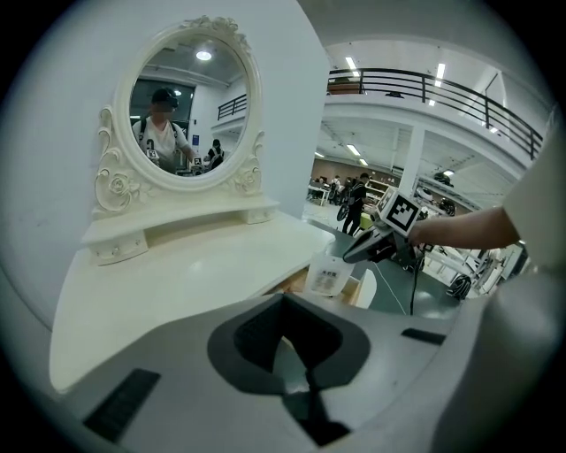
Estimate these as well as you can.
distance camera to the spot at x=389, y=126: 72.1 inches
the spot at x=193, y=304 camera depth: 8.5 inches
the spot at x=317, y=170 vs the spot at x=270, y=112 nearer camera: The spot at x=270, y=112
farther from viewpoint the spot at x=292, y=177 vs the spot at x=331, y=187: The spot at x=331, y=187
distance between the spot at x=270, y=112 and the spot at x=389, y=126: 116.1 inches
